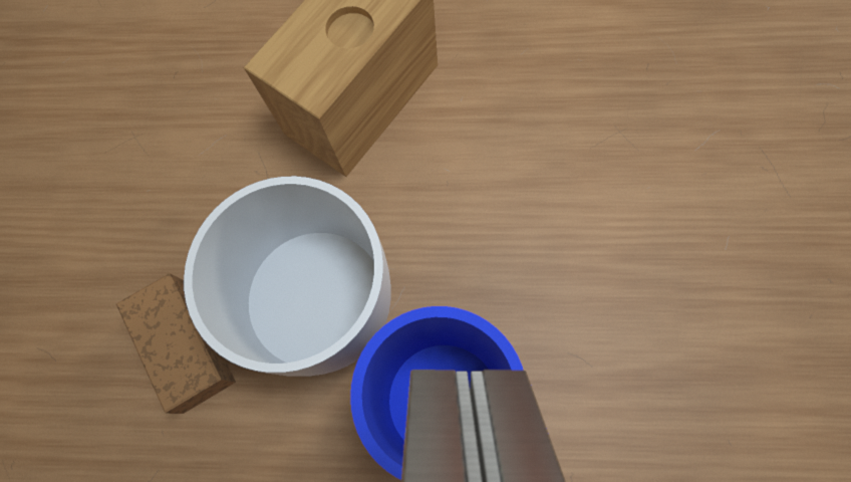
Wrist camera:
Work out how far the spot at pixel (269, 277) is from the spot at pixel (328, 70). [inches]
4 in
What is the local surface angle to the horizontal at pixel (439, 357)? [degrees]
0°
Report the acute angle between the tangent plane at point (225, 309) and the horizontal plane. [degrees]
87°
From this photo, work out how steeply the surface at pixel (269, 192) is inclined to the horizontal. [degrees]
89°
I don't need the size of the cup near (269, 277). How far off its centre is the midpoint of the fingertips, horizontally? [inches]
3 in
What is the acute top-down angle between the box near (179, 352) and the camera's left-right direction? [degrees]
59°
